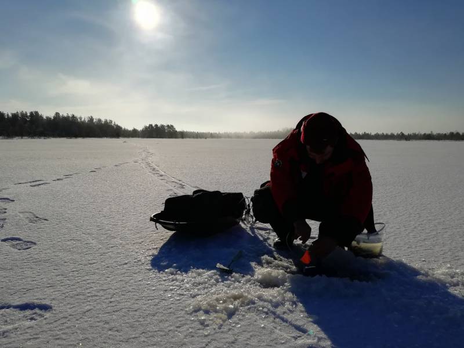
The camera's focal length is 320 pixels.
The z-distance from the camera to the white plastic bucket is 207cm.
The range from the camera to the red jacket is 192cm.
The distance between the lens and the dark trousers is 214cm.
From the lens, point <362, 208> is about 177cm away.
